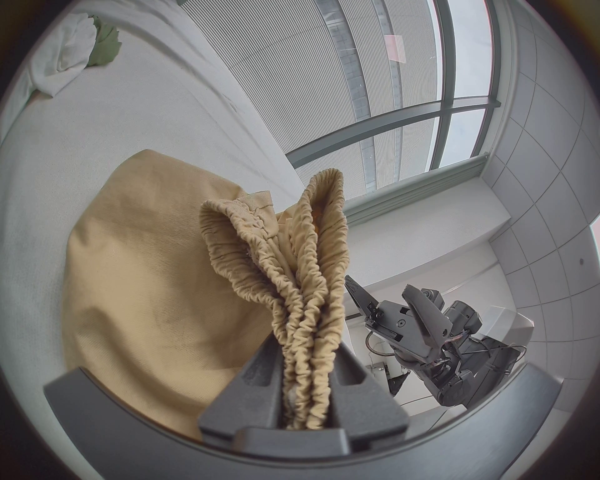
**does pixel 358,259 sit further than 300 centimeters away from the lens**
no

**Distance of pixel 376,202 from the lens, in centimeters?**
165.8 centimeters

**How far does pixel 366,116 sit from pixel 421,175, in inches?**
37.5 inches

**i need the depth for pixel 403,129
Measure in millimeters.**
1069 millimeters

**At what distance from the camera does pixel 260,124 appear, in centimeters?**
71.9 centimeters

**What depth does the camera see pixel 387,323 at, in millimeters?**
175 millimeters

